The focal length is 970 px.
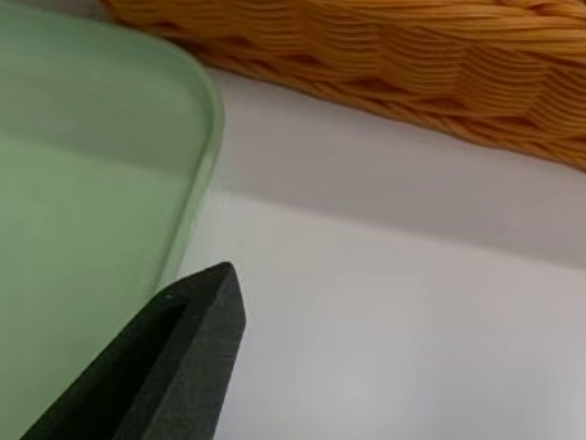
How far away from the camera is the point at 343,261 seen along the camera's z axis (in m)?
0.30

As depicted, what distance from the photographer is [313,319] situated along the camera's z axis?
11.46 inches

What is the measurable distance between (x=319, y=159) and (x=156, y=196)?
0.05 m

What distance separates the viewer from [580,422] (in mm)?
273

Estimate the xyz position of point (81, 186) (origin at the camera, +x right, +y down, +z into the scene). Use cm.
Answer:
(-6.0, -0.9, 31.3)

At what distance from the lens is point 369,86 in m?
0.32

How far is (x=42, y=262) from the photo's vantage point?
298 mm

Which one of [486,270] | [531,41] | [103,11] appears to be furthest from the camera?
[103,11]

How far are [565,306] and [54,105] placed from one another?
0.556 feet

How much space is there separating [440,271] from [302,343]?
4.9 centimetres

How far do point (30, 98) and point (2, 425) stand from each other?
108mm

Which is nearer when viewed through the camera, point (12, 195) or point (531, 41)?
point (531, 41)

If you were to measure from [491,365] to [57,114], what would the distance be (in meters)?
0.15

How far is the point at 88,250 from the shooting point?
301mm

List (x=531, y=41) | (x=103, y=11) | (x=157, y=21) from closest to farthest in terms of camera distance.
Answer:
(x=531, y=41) < (x=157, y=21) < (x=103, y=11)

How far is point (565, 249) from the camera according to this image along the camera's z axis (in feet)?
1.01

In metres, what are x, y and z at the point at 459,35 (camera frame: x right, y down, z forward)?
(0.043, -0.047, 0.250)

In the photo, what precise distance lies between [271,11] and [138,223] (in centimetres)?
7.4

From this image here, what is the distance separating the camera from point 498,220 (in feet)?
1.03

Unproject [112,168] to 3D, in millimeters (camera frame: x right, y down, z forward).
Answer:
(-52, -14, 317)

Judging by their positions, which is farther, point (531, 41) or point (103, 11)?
point (103, 11)

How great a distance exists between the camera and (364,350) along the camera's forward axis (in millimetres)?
286

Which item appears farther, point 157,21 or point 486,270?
point 157,21
